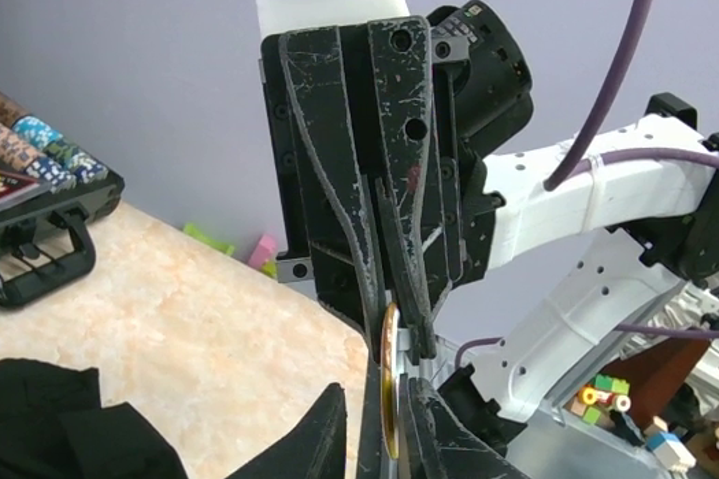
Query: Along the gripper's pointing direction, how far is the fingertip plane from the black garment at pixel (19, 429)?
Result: Something like 0.122 meters.
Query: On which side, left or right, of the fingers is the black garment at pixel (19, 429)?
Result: left
